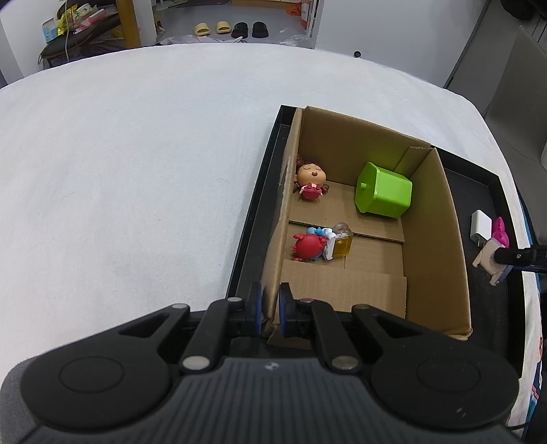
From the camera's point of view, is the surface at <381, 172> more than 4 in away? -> Yes.
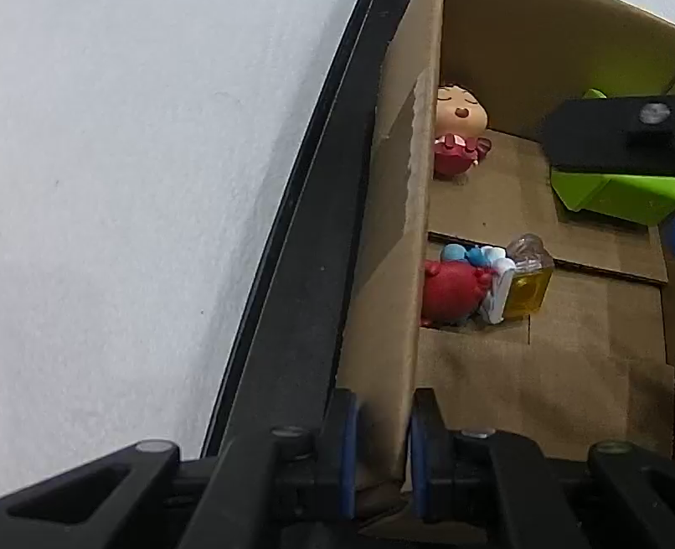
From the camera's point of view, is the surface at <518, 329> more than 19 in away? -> No.
